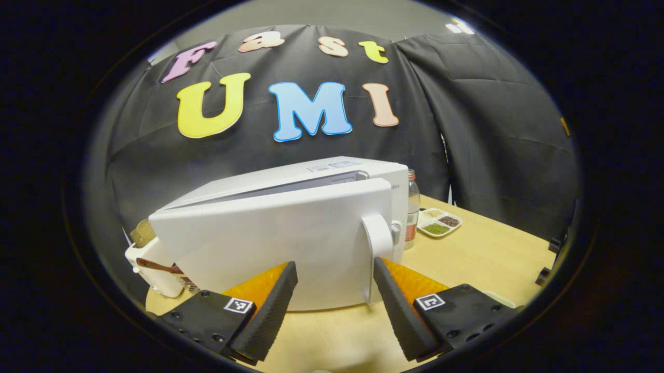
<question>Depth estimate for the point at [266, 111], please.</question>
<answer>Approximately 59.9 cm.</answer>
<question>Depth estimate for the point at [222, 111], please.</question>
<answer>Approximately 51.0 cm.</answer>
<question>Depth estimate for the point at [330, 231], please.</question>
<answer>Approximately 16.0 cm.</answer>
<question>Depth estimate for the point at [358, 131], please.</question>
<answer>Approximately 78.6 cm.</answer>
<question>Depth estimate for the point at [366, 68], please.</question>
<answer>Approximately 74.6 cm.</answer>
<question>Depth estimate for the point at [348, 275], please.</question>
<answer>Approximately 18.1 cm.</answer>
